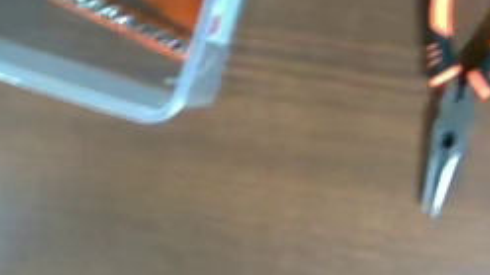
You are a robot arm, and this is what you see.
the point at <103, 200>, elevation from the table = 0.0 cm
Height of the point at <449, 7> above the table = 1.6 cm
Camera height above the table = 41.6 cm
